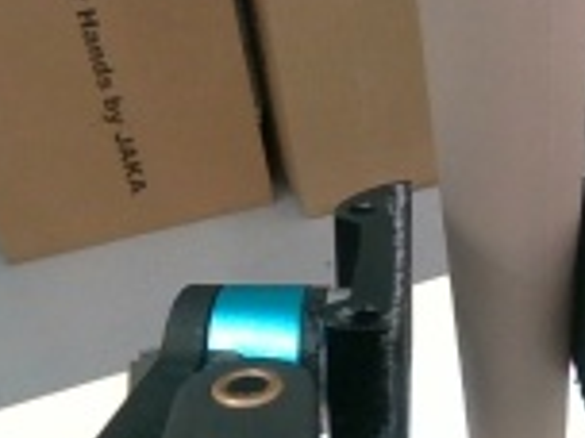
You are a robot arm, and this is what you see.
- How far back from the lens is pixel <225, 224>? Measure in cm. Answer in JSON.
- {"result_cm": 196.4}
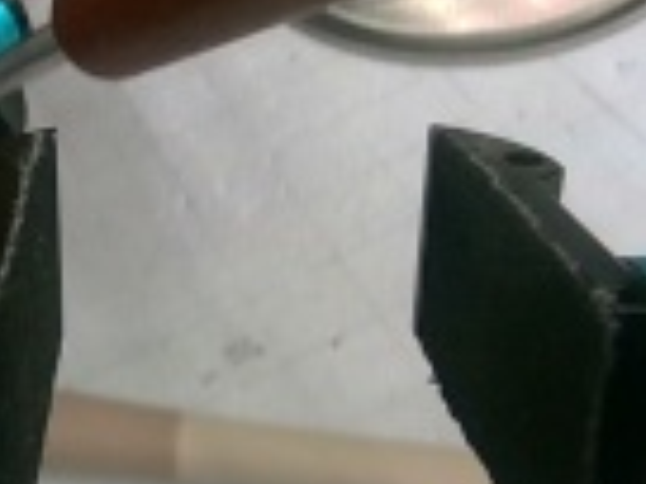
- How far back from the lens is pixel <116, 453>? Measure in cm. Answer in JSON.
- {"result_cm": 21.0}
